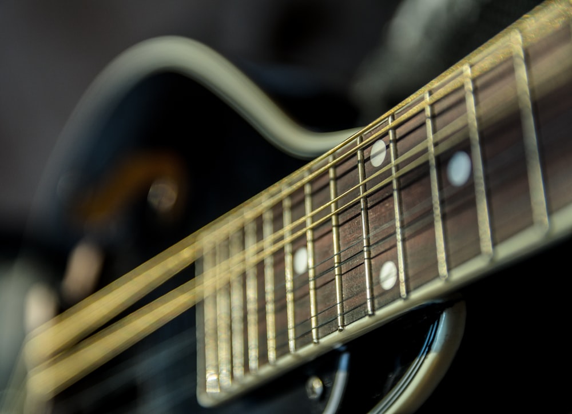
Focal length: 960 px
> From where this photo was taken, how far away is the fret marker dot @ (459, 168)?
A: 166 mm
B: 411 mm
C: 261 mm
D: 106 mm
A
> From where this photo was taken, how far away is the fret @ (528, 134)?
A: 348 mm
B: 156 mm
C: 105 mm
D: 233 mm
B
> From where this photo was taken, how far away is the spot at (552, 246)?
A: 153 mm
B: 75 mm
A
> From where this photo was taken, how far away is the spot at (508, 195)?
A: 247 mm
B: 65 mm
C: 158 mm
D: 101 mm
C
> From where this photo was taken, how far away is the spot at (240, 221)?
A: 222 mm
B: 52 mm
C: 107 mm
A
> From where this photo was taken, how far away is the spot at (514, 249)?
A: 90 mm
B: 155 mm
B
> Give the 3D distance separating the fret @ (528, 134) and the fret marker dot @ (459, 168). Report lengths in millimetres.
15 mm.
